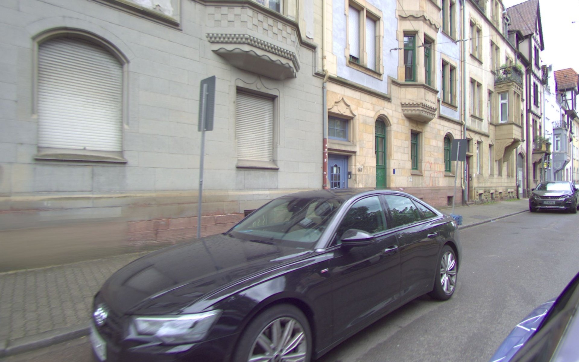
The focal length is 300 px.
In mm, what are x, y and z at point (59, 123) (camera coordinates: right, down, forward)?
(-3979, -921, 5267)

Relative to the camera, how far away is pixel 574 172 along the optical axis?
152 feet

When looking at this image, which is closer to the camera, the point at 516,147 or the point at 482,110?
the point at 482,110

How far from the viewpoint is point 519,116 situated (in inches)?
852

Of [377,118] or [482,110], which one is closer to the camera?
[377,118]

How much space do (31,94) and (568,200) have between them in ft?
66.9

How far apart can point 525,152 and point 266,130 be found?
28646mm

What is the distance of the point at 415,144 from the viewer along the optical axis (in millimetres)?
14129

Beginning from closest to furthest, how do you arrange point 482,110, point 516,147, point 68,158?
1. point 68,158
2. point 482,110
3. point 516,147

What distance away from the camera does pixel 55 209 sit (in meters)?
5.01

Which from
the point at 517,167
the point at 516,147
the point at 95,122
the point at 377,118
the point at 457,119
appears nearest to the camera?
the point at 95,122

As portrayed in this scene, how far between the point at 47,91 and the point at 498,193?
25.0 m

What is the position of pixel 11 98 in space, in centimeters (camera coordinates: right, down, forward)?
(-431, -120, 470)

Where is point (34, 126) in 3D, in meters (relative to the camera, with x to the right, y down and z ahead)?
(-4.10, -0.81, 4.89)

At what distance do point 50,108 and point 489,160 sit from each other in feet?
76.0

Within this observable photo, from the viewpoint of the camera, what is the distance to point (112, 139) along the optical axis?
5.80 metres

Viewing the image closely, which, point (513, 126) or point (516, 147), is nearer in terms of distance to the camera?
point (513, 126)

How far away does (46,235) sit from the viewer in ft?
16.2

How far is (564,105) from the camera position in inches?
1634

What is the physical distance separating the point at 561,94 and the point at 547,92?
36.1 ft

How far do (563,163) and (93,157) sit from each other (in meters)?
48.5

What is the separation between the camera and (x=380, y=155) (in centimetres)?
1248

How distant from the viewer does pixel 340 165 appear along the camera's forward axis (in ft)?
34.2
